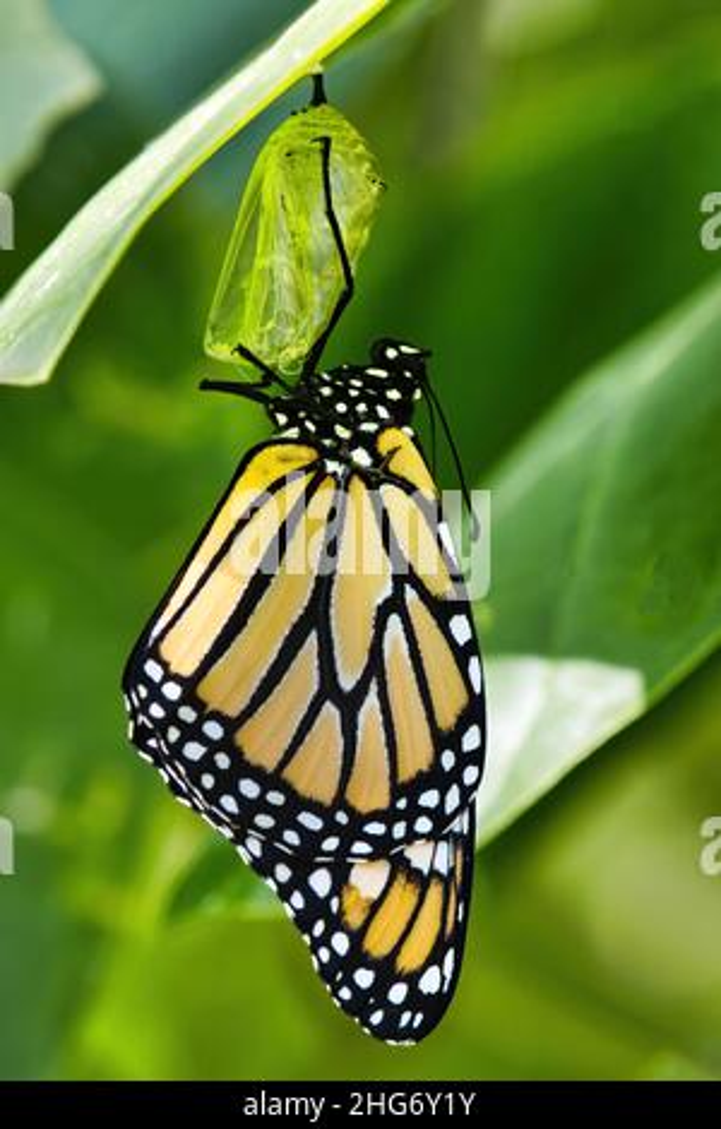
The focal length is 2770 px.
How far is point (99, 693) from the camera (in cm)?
28.1
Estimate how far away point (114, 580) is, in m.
0.277
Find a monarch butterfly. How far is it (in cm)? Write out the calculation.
Position in the image: (332, 678)
Edges: (325, 138), (368, 1031)
Size in pixels = √((368 - 325)² + (1031 - 138)²) = 894 px
Physical size ≈ 7.7 cm
Distance from the camera = focal length × physical size / size in pixels = 2770 × 7.7 / 894 = 23.9 cm
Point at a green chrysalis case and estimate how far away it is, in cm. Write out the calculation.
Position in the image: (294, 241)
Edges: (241, 363), (340, 114)
Size in pixels = √((340 - 241)² + (363 - 114)²) = 268 px
Physical size ≈ 2.1 cm
Distance from the camera = focal length × physical size / size in pixels = 2770 × 2.1 / 268 = 21.7 cm
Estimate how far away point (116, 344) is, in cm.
27.9
